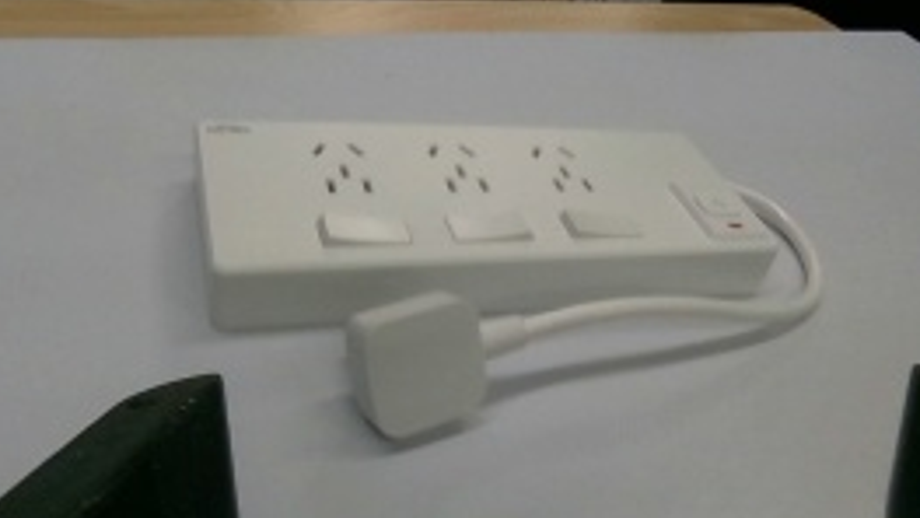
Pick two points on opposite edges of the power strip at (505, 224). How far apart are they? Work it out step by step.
Actual size ≈ 20.8 cm
Edges: (204, 224), (760, 224)
Size in pixels = 760 − 204 = 556 px
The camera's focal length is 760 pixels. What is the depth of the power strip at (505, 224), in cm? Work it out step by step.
Depth = focal length × actual size / size in pixels = 760 × 20.8 / 556 = 28.4 cm
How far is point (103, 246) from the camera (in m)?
0.26
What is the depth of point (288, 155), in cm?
27.2
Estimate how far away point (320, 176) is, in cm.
26.6
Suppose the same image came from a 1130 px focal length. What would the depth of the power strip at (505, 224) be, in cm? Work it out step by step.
Depth = focal length × actual size / size in pixels = 1130 × 20.8 / 556 = 42.3 cm
